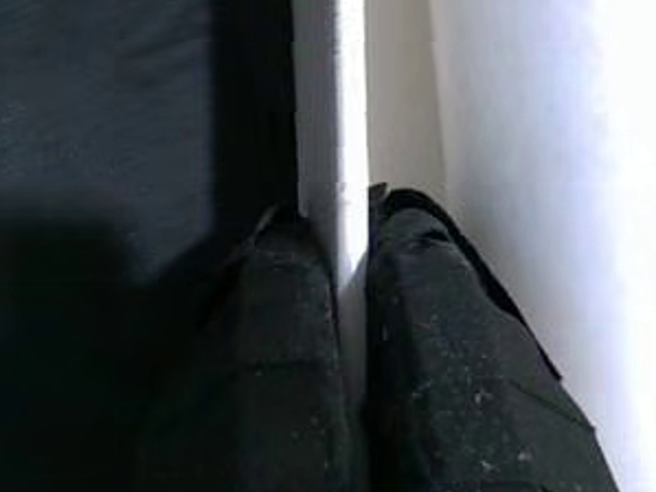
1. Give an estimate of the distance between the spot at <12, 45> and the spot at <611, 66>. Answer in metres. A rough figure will do. Answer in a sentence.
As the crow flies, the spot at <12, 45> to the spot at <611, 66> is 0.07 meters.
2. Figure out the depth difference between the spot at <12, 45> and the closer spot at <553, 438>
Answer in metres. A rough figure will do. Answer in a sentence.
Compared with the spot at <553, 438>, the spot at <12, 45> is farther from the lens by 0.04 meters.
3. I need to know: is the spot at <44, 97> over 0.05 meters from the camera? Reply YES or NO.
YES
4. Which of these is closer to the viewer: the spot at <134, 308> or the spot at <400, 471>? Answer in a sentence.
Comparing how far the spot at <134, 308> and the spot at <400, 471> are from the camera, the nearer is the spot at <400, 471>.
5. Estimate the true distance between the spot at <336, 168> and the spot at <134, 308>. Answer in metres. A rough figure will do. Answer in a sentence.
The direct distance between the spot at <336, 168> and the spot at <134, 308> works out to 0.03 meters.
6. what depth is the spot at <336, 168> at
Answer in metres. A rough figure will do. Use a full sentence.
The distance between the camera and the spot at <336, 168> comes out to 0.10 meters.
7. Would you say the spot at <611, 66> sits under 0.07 meters away from the camera? Reply YES or NO.
NO
